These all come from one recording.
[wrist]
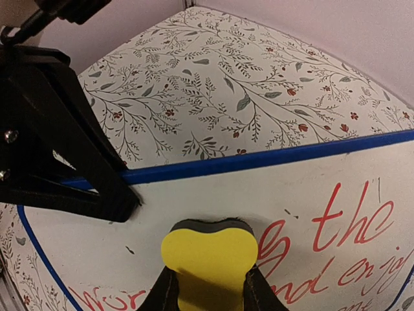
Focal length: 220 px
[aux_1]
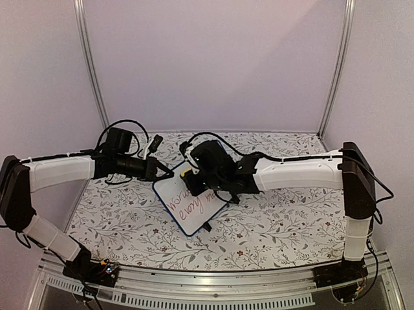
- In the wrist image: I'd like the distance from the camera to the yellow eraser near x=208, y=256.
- I'd estimate 7.9cm.
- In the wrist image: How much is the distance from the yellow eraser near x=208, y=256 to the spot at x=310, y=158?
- It comes to 5.9cm.
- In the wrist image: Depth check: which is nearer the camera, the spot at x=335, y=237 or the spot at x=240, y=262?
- The spot at x=240, y=262 is closer.
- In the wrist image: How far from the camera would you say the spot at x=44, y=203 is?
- Depth: 8.0cm.
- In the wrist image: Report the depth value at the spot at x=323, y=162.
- Roughly 8.9cm from the viewpoint.
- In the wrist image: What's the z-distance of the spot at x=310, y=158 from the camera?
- About 8.9cm.
